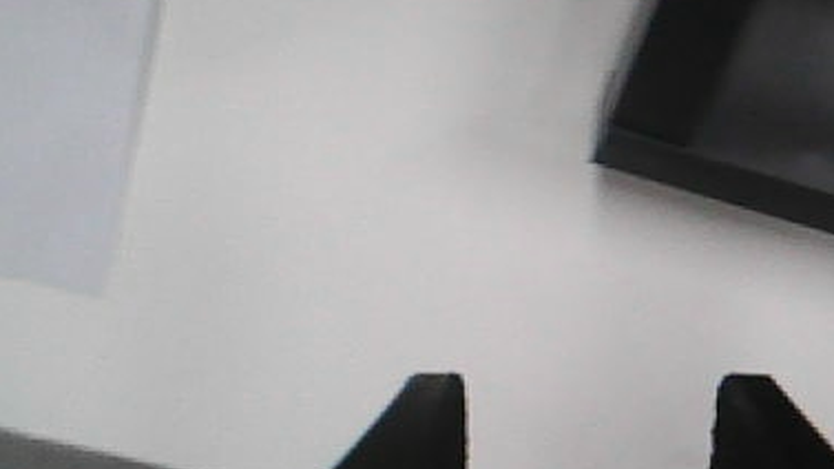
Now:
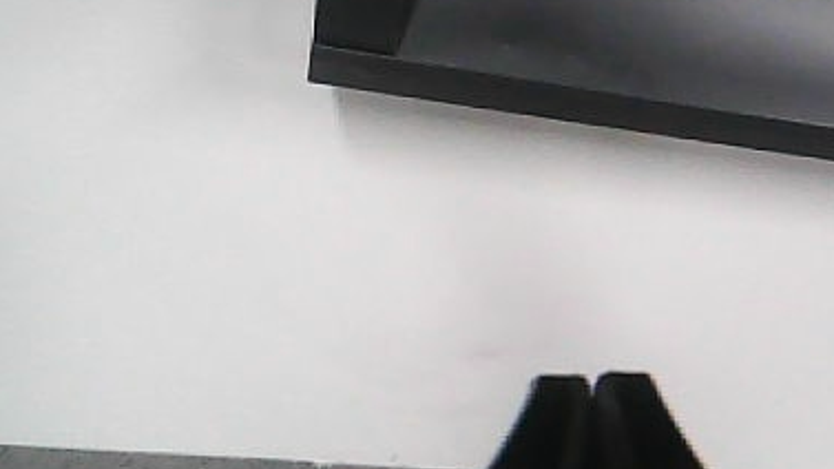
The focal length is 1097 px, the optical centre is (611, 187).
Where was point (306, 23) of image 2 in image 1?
[591, 96]
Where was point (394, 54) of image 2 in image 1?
[689, 146]
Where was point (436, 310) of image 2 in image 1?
[650, 410]
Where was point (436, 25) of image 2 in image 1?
[737, 121]
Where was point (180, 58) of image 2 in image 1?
[452, 114]
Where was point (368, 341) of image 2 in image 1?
[572, 430]
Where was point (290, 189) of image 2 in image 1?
[530, 261]
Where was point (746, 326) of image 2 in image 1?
out of view
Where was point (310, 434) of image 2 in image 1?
out of view
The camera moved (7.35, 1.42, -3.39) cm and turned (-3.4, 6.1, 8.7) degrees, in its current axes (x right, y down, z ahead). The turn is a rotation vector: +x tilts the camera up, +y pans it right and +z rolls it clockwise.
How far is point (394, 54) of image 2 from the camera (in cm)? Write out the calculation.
Match in image 1: (689, 146)
Lens distortion: small
Without the rotation = (689, 146) rotated by (3.4, -6.1, -8.7) degrees = (560, 78)
Disparity in x = 560 − 394 = 166 px
Pixels from centre = 560 − 611 = -51 px
Depth = (focal length × move right − pixels from centre × move ahead) ÷ disparity = (1097 × 7.35 − (-51) × (-3.39)) ÷ 166 = (8062.95 − 172.89) ÷ 166 = 7890.06 ÷ 166 = 47.5 cm
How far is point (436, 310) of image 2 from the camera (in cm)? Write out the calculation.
Match in image 1: (650, 410)
Lens distortion: small
Without the rotation = (650, 410) rotated by (3.4, -6.1, -8.7) degrees = (562, 344)
Disparity in x = 562 − 436 = 126 px
Pixels from centre = 562 − 611 = -49 px
Depth = (focal length × move right − pixels from centre × move ahead) ÷ disparity = (1097 × 7.35 − (-49) × (-3.39)) ÷ 126 = (8062.95 − 166.11) ÷ 126 = 7896.84 ÷ 126 = 62.7 cm
